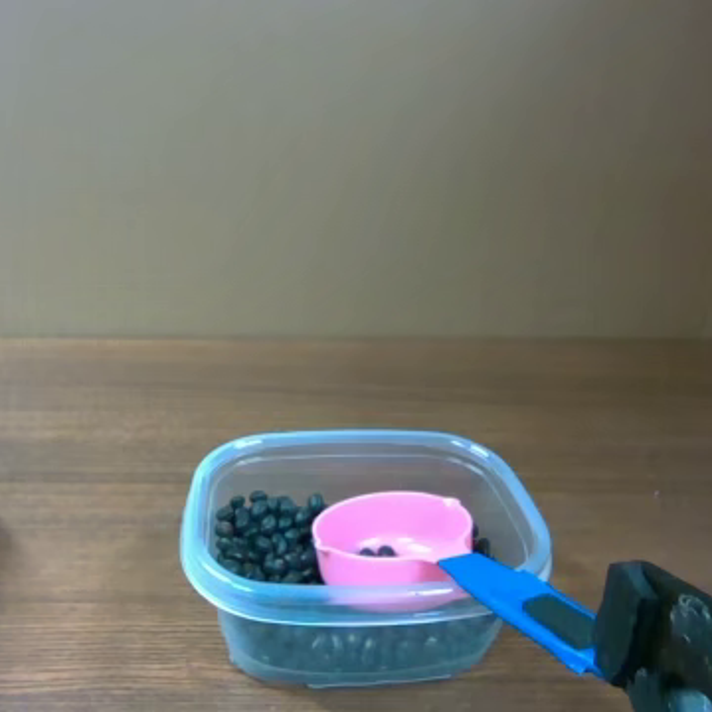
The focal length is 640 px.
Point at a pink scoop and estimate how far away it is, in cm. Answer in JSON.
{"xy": [416, 523], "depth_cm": 32.5}
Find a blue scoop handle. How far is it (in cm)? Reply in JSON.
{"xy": [552, 620], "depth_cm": 21.2}
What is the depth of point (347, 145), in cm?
56.7
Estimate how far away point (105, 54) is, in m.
0.520
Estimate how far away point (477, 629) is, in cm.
26.8
